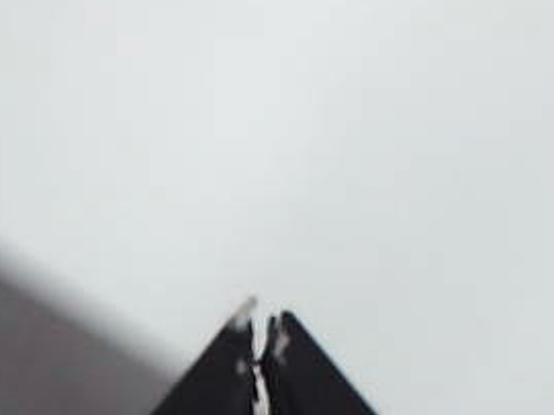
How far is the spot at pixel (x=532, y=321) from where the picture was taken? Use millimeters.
Around 926 millimeters.
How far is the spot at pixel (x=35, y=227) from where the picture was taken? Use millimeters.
Around 752 millimeters.
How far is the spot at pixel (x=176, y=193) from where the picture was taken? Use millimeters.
Around 775 millimeters.
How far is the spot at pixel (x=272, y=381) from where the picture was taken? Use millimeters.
Around 105 millimeters.
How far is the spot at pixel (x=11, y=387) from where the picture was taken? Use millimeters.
Around 573 millimeters.
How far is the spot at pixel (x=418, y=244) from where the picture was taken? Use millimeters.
Around 858 millimeters.
